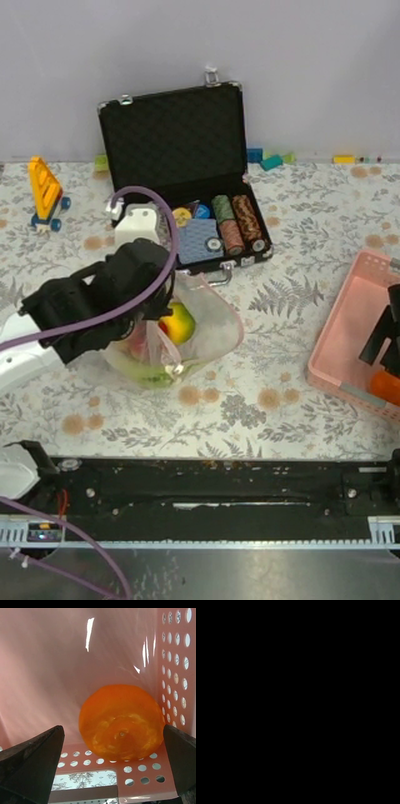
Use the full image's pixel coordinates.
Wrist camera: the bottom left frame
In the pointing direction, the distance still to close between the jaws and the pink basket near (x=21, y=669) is 2.7 inches.
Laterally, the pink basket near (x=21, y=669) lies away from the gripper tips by 3.9 inches left.
